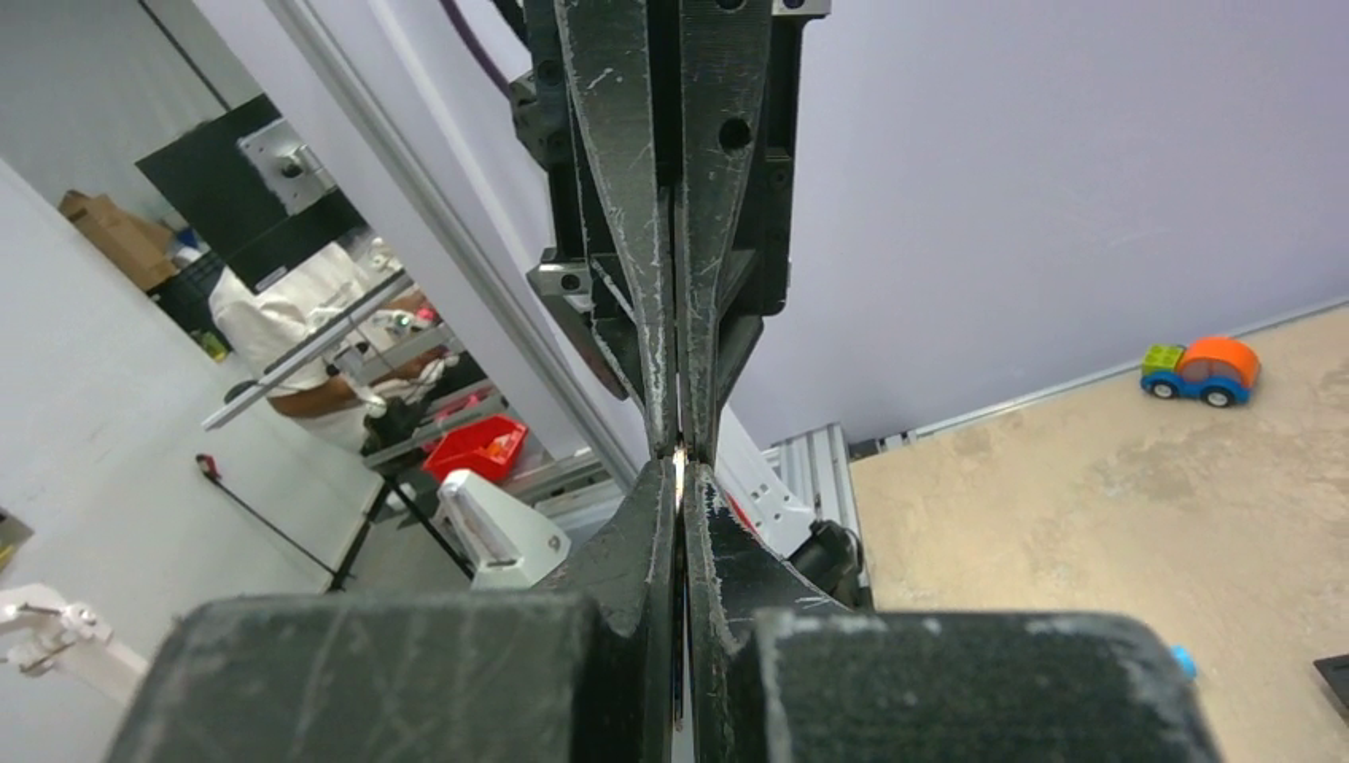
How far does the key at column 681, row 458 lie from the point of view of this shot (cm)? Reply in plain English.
Looking through the camera, the key at column 681, row 458 is about 14.5 cm away.

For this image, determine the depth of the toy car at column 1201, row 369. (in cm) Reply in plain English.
From the viewpoint of this photo, the toy car at column 1201, row 369 is 69.7 cm away.

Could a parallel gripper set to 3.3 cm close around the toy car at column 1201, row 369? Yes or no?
No.

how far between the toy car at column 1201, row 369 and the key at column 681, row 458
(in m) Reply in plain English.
Measured point to point, the toy car at column 1201, row 369 and the key at column 681, row 458 are 0.764 m apart.

